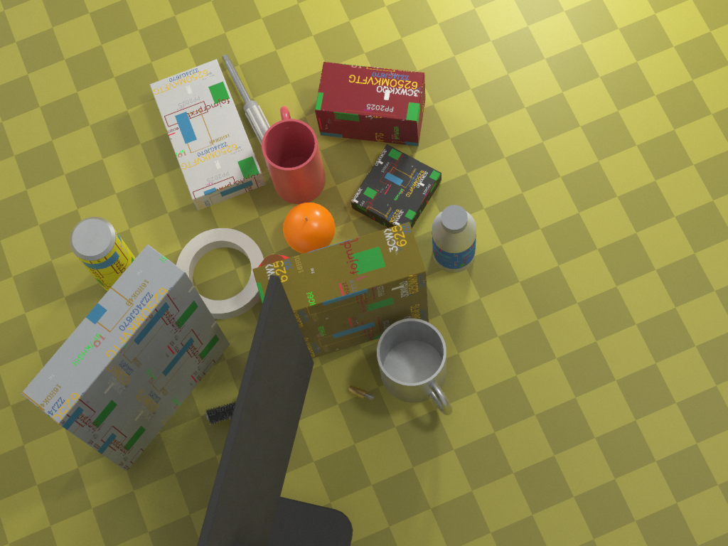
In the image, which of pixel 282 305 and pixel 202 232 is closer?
pixel 282 305

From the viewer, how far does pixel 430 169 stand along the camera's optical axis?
1571 millimetres

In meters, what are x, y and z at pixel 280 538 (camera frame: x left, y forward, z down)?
(0.095, 1.459, 0.301)

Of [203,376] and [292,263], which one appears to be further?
[203,376]

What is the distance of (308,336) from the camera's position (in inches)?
56.91

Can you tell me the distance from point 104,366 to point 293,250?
38.1 cm

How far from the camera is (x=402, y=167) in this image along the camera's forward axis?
1574 mm

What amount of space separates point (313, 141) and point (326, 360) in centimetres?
26.1

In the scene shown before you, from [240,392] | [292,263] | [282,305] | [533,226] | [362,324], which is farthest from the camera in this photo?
[533,226]

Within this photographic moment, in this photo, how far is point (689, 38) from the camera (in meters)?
1.634

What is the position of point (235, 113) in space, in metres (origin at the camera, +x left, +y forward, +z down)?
(0.160, 1.600, -0.199)

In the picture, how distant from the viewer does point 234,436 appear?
111.3 cm

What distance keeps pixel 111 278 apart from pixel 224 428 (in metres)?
0.221

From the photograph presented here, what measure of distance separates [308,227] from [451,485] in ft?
1.132

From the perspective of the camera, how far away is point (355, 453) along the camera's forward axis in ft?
4.904

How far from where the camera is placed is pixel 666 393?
149.4cm

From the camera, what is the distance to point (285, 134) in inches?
60.80
